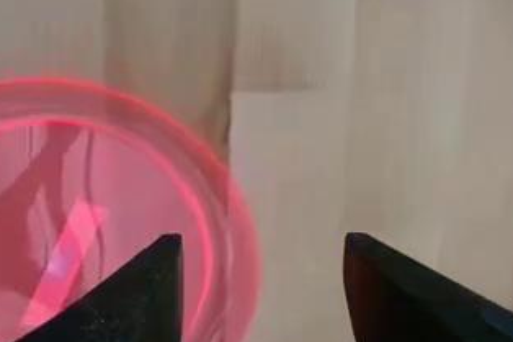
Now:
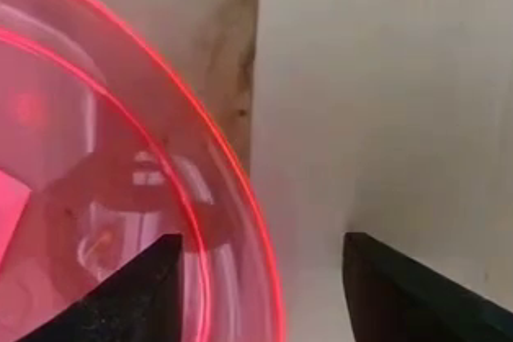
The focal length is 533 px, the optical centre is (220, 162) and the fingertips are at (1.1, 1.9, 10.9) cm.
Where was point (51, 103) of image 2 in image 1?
[119, 160]
